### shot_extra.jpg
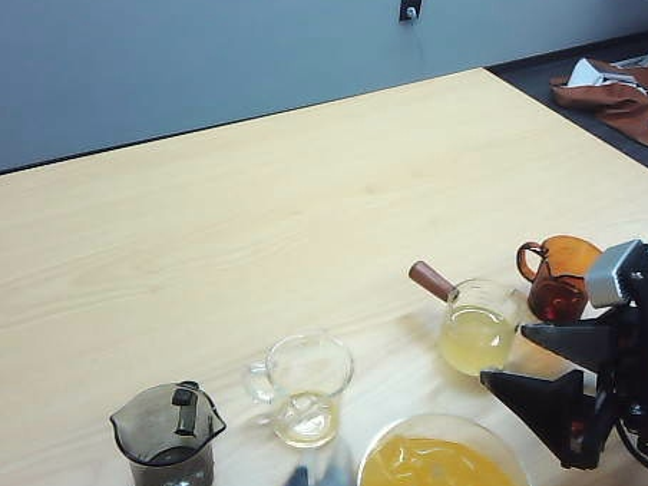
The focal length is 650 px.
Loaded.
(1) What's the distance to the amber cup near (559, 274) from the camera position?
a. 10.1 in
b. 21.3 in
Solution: b
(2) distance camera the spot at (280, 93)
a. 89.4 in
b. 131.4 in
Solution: a
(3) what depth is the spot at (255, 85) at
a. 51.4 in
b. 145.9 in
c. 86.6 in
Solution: c
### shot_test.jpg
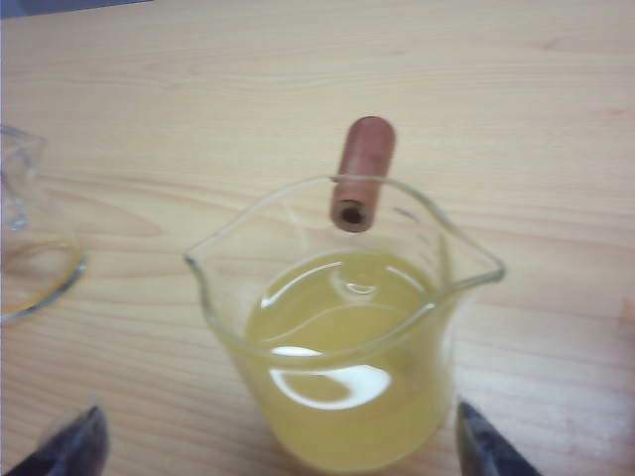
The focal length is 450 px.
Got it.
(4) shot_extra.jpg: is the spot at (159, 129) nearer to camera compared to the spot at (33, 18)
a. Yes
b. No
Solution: b
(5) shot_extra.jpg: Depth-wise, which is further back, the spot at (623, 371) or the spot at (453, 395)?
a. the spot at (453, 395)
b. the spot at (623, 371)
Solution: a
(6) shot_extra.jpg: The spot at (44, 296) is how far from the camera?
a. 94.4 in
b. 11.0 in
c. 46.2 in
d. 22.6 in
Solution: d
